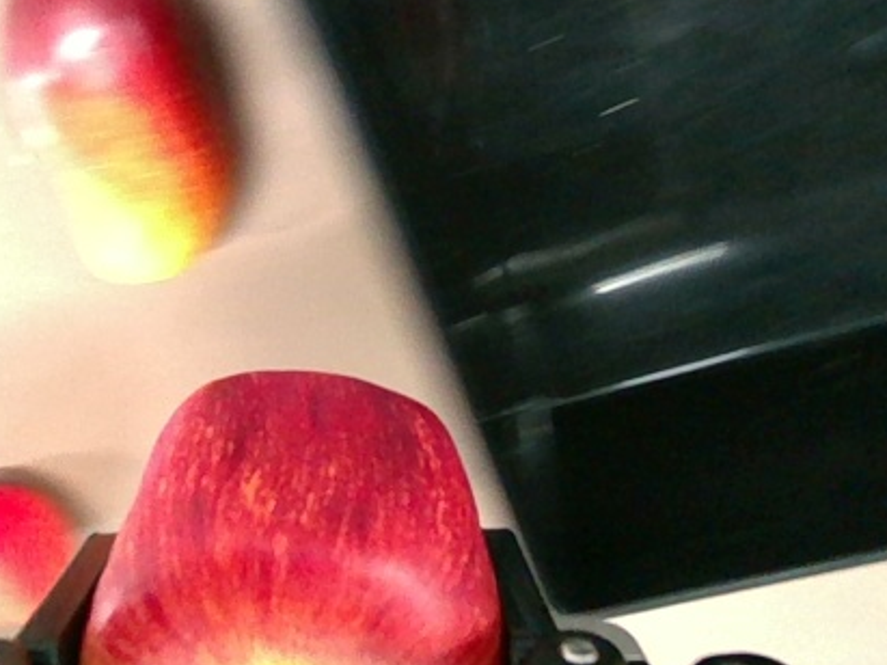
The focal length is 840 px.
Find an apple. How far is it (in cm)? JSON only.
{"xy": [294, 607], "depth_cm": 11.6}
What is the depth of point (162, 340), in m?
0.350
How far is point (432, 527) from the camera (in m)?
0.129
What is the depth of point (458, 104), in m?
0.294
